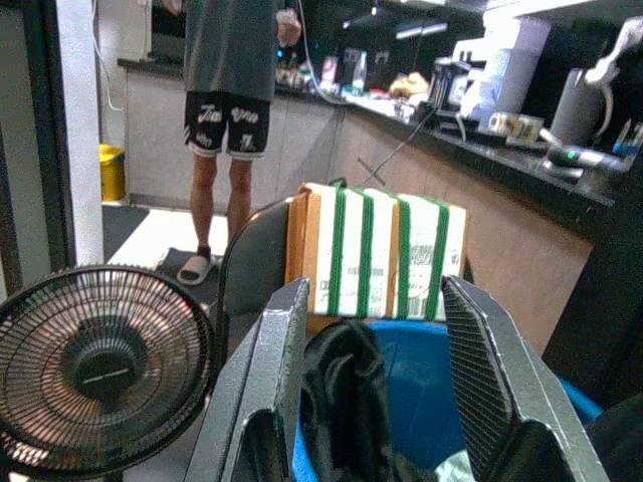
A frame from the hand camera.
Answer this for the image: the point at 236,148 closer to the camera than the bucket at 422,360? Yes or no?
No
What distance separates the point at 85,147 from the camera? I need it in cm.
107.3 centimetres
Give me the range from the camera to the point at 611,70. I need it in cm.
100.3 centimetres
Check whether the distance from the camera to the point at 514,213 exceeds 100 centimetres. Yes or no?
No
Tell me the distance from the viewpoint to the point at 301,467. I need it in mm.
266 millimetres
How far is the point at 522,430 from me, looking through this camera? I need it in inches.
2.6 inches
